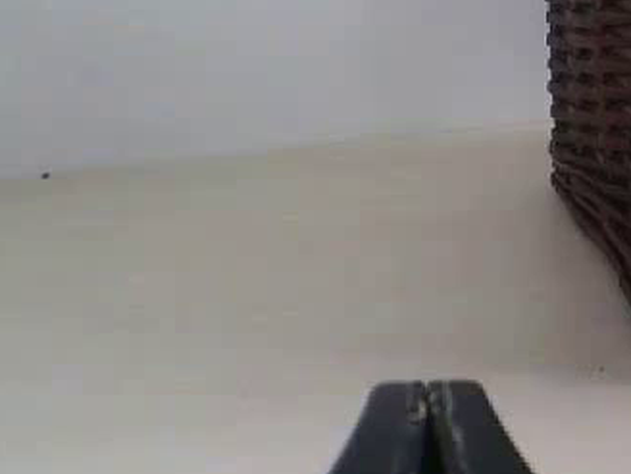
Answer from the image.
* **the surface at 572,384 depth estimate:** 16.7 inches
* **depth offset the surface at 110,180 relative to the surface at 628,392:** 10.9 inches
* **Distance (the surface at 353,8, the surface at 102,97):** 7.4 inches
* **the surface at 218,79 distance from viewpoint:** 26.7 inches
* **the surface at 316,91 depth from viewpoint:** 26.8 inches
